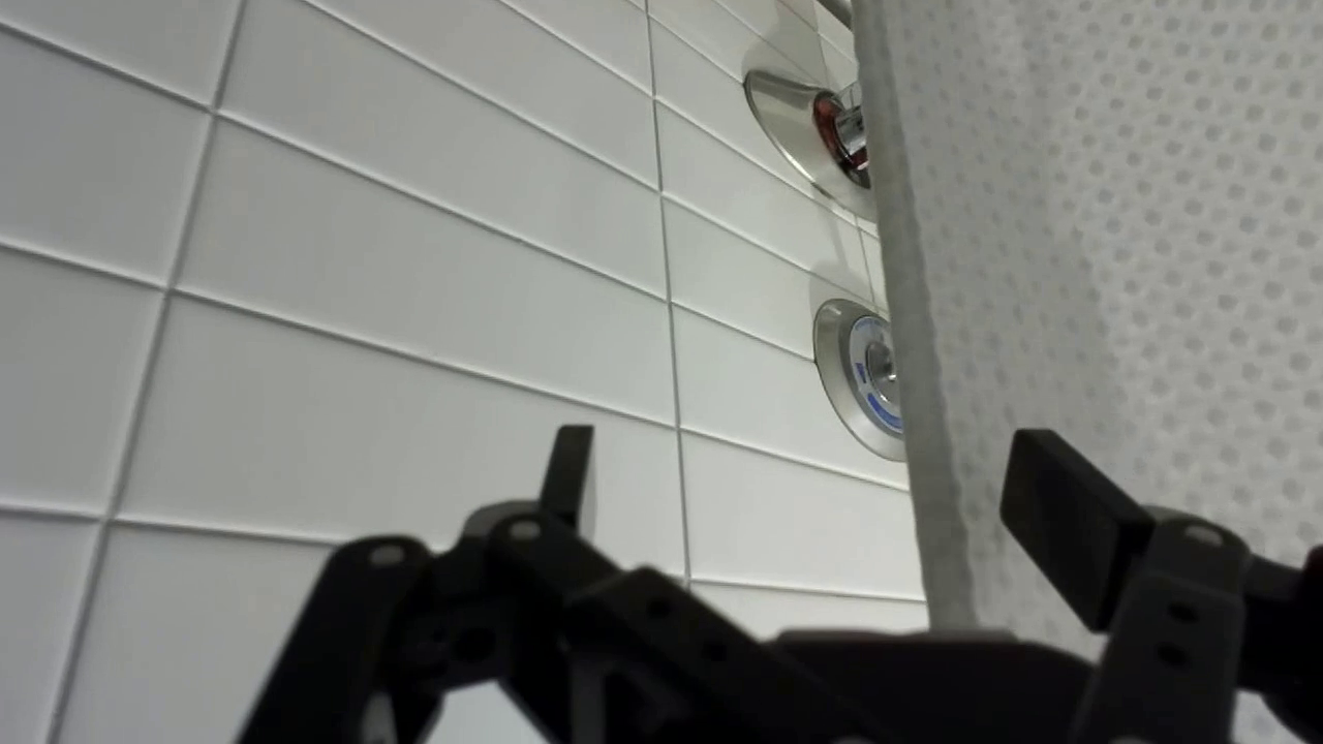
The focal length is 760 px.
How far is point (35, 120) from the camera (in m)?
0.237
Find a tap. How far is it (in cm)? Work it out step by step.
Position in the image: (862, 376)
Edge pixels: (845, 299), (870, 452)
Size in pixels = sqrt((870 - 845)**2 + (452 - 299)**2) = 155 px
Real size ~ 11.3 cm
Distance from the camera = focal length * real size / size in pixels = 760 * 11.3 / 155 = 55.4 cm
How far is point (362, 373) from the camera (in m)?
0.279
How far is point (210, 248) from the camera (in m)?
0.258
